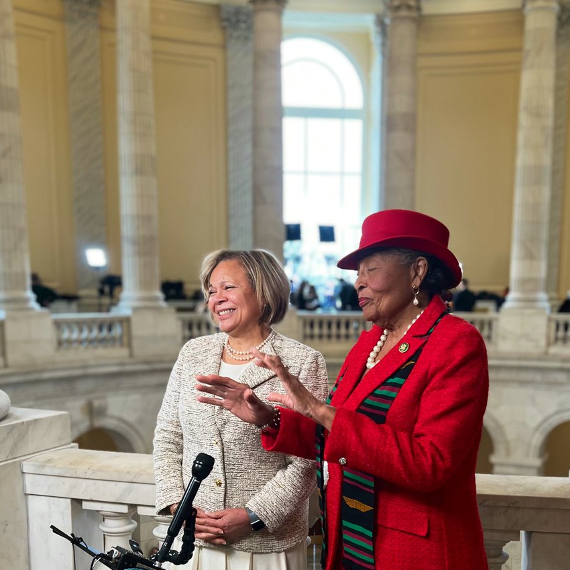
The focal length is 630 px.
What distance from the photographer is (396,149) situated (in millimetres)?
13714

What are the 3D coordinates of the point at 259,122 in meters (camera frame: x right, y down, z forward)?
(-0.54, -3.51, 13.48)

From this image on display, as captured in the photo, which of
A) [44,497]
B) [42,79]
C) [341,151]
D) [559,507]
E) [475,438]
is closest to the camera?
[475,438]

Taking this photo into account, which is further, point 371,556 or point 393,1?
point 393,1

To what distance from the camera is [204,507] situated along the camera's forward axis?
84.3 inches

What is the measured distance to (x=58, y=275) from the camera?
15.1 m

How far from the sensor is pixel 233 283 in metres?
2.18

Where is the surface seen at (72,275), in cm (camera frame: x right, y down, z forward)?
(-510, -24, 1524)

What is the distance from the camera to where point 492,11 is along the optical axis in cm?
1601

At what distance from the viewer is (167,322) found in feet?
40.8

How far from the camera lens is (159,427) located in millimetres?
2306

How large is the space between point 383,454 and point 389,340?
451 millimetres

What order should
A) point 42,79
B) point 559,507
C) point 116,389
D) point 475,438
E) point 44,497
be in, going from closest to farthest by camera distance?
1. point 475,438
2. point 559,507
3. point 44,497
4. point 116,389
5. point 42,79

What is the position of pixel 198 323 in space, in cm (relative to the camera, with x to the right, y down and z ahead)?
(-174, 78, 1274)

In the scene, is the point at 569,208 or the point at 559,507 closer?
the point at 559,507

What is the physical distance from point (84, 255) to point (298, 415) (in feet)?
46.7

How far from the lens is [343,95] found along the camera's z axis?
729 inches

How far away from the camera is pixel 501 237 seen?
54.8 ft

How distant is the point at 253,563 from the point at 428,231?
49.3 inches

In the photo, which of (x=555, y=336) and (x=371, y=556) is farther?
(x=555, y=336)

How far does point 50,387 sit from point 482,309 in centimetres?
992

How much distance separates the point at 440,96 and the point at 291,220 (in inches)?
216

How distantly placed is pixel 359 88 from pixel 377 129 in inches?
61.7
